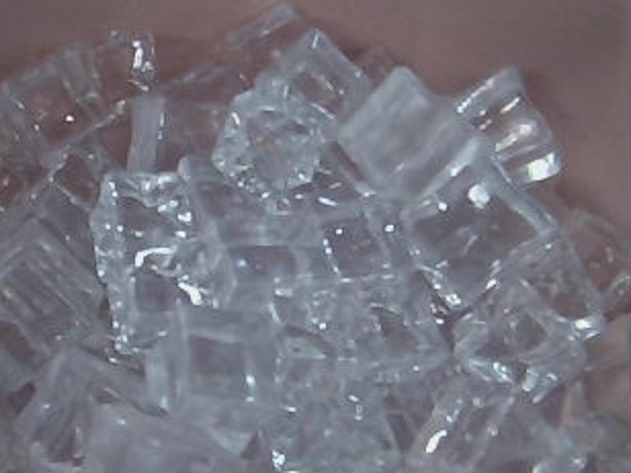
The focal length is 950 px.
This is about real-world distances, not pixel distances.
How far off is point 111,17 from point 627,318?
14.1 cm

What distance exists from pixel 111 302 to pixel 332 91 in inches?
2.91

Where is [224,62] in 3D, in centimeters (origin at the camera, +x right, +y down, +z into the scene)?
(-2.4, -4.6, 25.3)

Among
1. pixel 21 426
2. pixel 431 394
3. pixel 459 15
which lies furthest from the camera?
pixel 459 15

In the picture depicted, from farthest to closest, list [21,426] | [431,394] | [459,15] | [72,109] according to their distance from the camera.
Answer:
1. [459,15]
2. [72,109]
3. [431,394]
4. [21,426]

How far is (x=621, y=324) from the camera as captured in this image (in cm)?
21.5

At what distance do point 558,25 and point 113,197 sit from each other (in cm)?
11.4

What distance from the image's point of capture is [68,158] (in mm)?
215

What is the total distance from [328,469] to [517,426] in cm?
3.9

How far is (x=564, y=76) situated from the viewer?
24.3 centimetres

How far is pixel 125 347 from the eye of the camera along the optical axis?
0.19 metres

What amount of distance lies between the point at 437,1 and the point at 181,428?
0.13m

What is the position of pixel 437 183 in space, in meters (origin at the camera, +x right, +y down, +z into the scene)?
(0.027, -0.012, 0.220)

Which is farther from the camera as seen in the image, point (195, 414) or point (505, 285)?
point (505, 285)

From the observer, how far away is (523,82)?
248mm

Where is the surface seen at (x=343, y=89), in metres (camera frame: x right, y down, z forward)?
(0.006, -0.035, 0.232)

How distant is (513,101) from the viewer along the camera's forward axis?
0.24 metres

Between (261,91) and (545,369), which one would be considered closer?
(545,369)

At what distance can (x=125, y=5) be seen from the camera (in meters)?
0.24

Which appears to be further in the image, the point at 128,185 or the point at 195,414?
the point at 128,185

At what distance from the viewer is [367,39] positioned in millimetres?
257

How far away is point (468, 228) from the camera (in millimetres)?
219

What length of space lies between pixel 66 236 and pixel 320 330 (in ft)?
0.20
